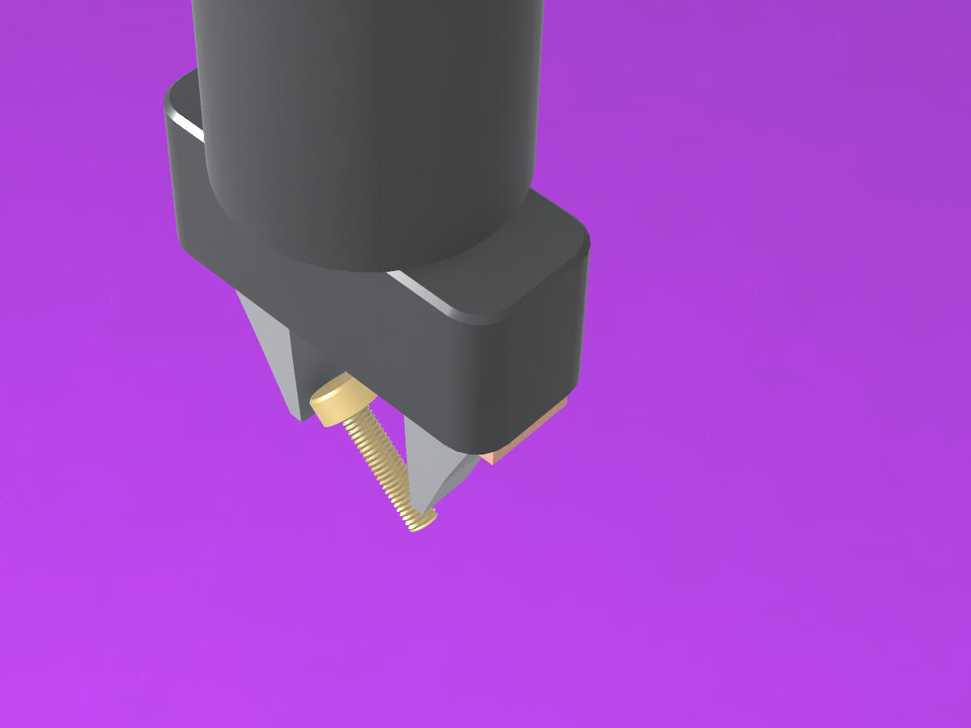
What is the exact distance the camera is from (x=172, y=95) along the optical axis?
1.626 feet

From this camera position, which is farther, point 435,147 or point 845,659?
point 845,659

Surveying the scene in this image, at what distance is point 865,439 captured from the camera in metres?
1.991

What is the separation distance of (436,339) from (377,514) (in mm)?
1478

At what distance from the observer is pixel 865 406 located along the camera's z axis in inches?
79.35

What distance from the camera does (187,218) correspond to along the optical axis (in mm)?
513

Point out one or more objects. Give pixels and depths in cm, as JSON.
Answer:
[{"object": "bolt", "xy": [371, 440], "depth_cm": 54.9}]

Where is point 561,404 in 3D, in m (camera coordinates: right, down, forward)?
(0.016, 0.009, 0.503)

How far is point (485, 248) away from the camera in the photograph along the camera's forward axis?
46.8 cm

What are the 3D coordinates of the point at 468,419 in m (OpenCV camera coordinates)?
(-0.003, 0.011, 0.478)

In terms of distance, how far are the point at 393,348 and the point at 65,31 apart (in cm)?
192.7

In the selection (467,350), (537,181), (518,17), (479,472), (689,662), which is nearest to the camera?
(518,17)

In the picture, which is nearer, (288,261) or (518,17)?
(518,17)

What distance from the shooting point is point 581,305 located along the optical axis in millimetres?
479

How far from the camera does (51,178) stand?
86.52 inches

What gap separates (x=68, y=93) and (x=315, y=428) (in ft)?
1.623

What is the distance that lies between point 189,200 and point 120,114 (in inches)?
70.24

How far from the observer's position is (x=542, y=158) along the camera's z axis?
7.275 feet
